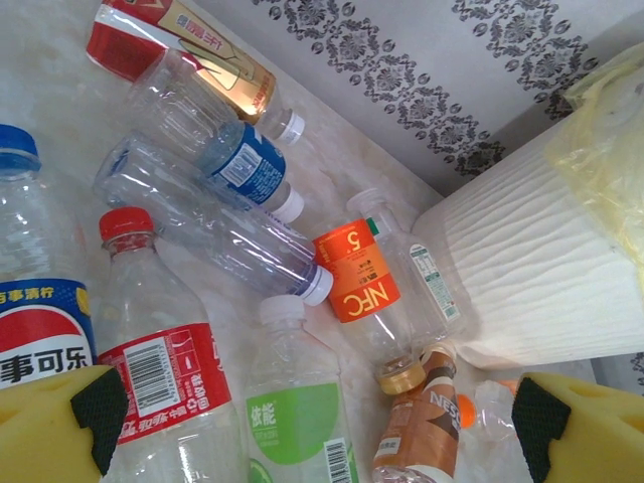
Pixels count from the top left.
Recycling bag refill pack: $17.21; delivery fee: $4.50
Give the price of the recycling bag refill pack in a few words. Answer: $17.21
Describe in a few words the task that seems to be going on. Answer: Picking up plastic bottles
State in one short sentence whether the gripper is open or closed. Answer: The gripper is open.
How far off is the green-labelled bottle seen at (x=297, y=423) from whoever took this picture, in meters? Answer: 0.235
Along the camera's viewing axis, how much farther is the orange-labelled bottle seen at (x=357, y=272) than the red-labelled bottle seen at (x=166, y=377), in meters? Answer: 0.131
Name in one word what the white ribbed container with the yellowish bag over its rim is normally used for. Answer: Trash
